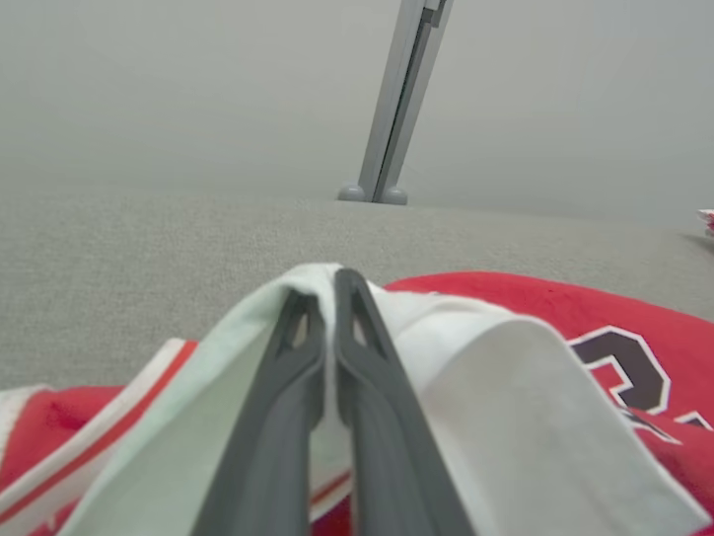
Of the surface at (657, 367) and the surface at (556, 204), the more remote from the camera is the surface at (556, 204).
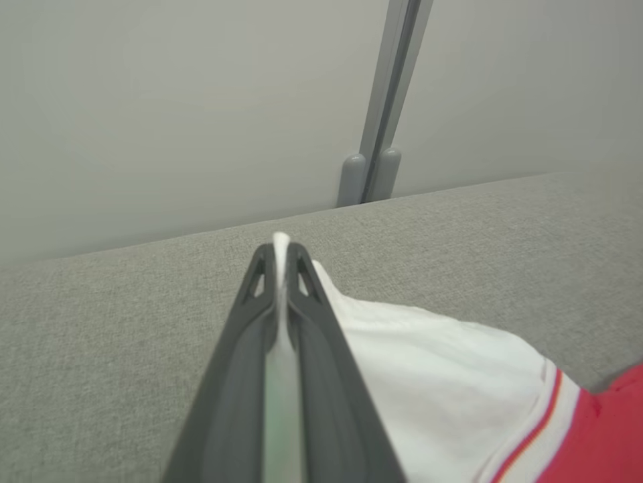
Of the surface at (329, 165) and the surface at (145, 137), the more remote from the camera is the surface at (329, 165).
